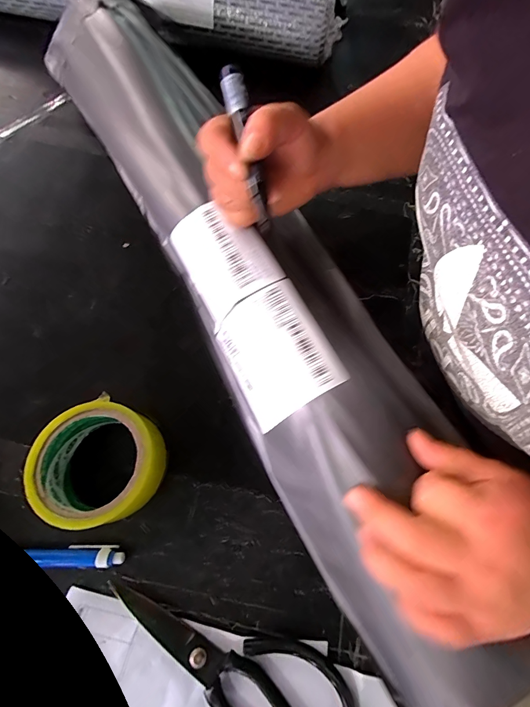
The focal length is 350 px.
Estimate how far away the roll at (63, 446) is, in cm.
30.8
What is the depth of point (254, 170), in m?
0.25
